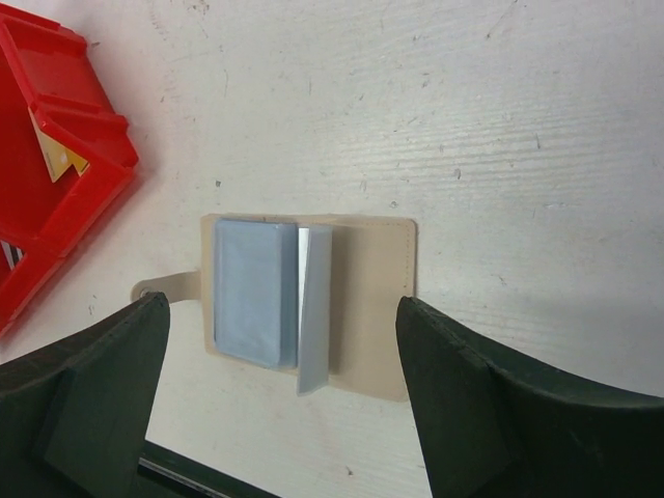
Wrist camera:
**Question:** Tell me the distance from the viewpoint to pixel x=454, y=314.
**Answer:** Approx. 24.9 centimetres.

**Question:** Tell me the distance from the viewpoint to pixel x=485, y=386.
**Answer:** Approx. 8.7 centimetres.

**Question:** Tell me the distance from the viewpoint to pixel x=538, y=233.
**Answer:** Approx. 22.6 centimetres.

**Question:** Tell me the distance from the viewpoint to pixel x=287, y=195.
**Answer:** Approx. 29.2 centimetres.

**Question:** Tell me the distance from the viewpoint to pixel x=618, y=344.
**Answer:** Approx. 21.5 centimetres.

